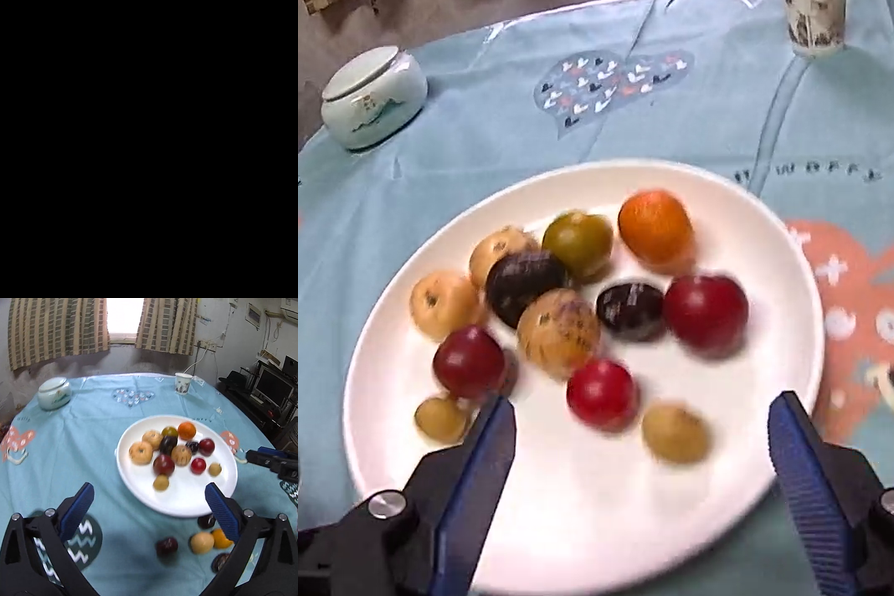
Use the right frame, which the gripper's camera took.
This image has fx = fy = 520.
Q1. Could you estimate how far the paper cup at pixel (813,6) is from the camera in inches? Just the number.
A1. 16

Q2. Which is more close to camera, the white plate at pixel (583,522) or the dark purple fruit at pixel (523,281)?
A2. white plate

